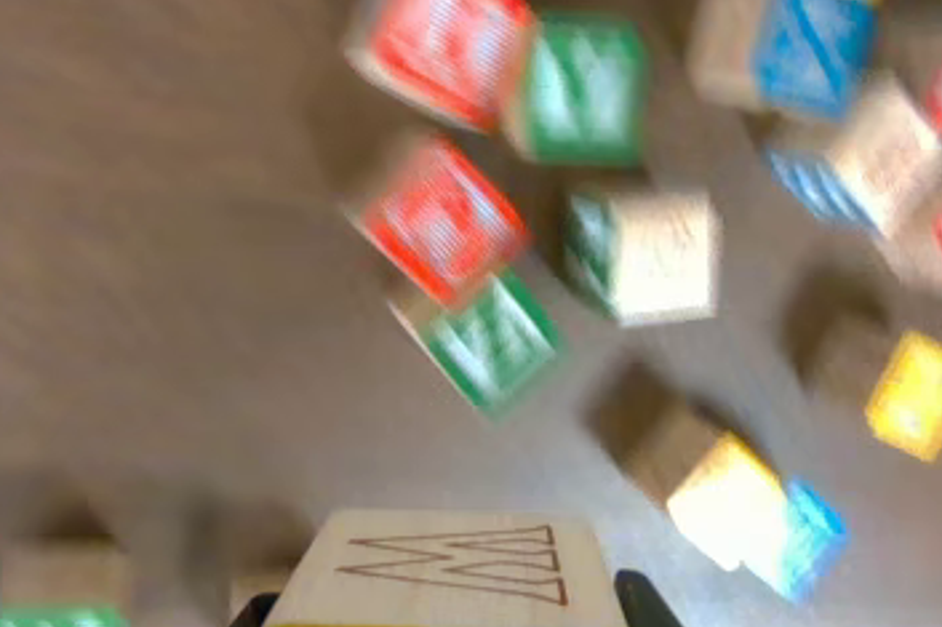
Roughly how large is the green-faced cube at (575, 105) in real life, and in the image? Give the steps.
Real size: about 3.5 cm
Opposite edges: (570, 164), (583, 17)
Size in the image = sqrt((583 - 570)^2 + (164 - 17)^2) = 148 px
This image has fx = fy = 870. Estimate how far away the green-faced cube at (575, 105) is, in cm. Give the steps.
Depth = focal length * real size / size in the image = 870 * 3.5 / 148 = 20.6 cm
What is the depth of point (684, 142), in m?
0.26
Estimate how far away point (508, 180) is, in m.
0.25
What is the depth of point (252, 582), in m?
0.26
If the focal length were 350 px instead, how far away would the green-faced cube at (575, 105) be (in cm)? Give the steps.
Depth = focal length * real size / size in the image = 350 * 3.5 / 148 = 8.3 cm
